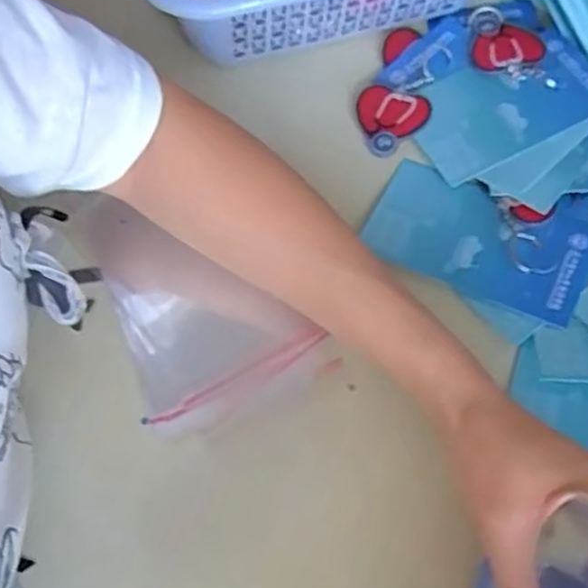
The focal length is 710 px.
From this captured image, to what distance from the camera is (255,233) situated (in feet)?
1.21

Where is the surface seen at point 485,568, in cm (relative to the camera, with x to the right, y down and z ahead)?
(9.6, 13.7, 34.8)

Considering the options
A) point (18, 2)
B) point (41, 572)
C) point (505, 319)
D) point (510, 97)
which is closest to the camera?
point (18, 2)

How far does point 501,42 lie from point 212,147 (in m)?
0.25

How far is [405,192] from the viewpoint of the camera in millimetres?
468

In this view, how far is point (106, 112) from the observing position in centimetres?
34.6

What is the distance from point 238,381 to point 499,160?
22.4 centimetres

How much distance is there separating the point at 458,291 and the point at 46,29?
25.9cm

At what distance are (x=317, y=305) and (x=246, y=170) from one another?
3.14 inches

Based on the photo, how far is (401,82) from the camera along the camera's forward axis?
1.656 ft

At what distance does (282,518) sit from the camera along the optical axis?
0.39 m

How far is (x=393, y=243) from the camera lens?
0.45 meters

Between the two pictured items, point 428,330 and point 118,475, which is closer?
point 428,330

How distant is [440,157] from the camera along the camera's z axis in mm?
474

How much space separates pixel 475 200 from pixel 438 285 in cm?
7.0

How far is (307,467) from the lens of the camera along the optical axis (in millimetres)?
392

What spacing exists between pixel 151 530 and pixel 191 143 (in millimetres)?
207

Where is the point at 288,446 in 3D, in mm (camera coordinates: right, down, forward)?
(-3, 86, 395)

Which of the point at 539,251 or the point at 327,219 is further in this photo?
the point at 539,251

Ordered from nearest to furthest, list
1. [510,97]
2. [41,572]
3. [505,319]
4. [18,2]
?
[18,2] → [41,572] → [505,319] → [510,97]

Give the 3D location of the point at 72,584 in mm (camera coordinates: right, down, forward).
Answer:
(-114, 150, 365)

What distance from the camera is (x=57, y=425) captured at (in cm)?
39.5

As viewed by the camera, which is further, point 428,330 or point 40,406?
point 40,406
